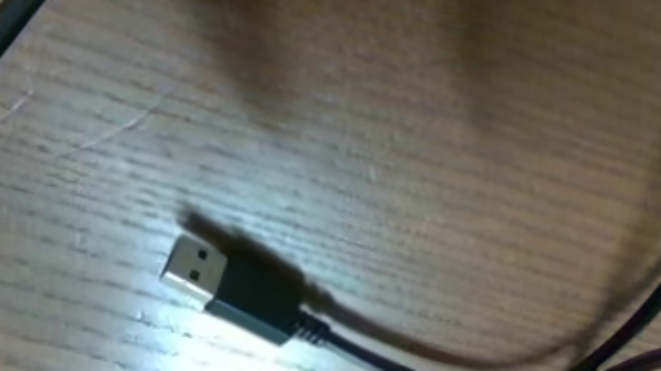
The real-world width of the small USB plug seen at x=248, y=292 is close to 0.7 inches.
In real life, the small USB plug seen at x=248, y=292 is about 1.3 inches long.
